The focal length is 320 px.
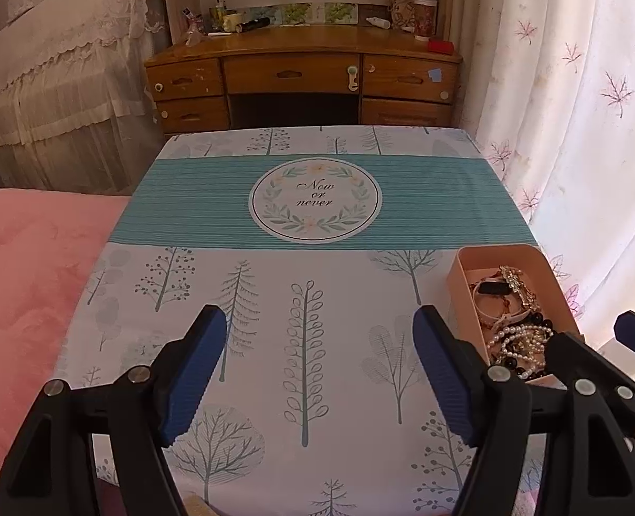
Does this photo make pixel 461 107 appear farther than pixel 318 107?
No

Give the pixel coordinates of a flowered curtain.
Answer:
(618, 126)

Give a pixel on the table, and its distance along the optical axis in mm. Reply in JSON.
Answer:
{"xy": [277, 310], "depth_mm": 361}

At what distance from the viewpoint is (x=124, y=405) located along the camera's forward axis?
6.5 centimetres

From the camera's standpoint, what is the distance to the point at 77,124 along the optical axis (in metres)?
1.041

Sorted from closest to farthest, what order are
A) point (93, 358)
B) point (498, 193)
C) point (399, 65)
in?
point (93, 358), point (498, 193), point (399, 65)

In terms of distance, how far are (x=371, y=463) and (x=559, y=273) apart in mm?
499

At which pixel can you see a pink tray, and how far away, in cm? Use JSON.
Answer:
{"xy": [503, 252], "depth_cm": 35.7}

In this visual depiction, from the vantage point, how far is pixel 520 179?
2.017 ft

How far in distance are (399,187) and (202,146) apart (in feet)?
1.308

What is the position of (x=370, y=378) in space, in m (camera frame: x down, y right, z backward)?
(0.122, 0.052, -0.305)

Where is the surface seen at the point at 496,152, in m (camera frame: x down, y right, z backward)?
(-0.275, 0.492, -0.748)

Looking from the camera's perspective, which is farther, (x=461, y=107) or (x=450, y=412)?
(x=461, y=107)

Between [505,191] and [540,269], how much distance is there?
0.200 metres

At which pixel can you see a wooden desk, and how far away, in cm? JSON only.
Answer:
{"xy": [303, 69], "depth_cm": 96.3}

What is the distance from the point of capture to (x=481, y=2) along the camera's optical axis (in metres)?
0.638

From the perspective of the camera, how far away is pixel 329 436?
10.56 inches

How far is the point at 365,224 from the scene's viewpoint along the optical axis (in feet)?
1.456

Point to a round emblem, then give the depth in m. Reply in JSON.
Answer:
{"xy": [316, 200], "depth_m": 0.480}

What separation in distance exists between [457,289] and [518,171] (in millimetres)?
462

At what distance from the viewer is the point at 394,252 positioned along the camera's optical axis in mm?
409

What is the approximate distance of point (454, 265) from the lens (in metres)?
0.351
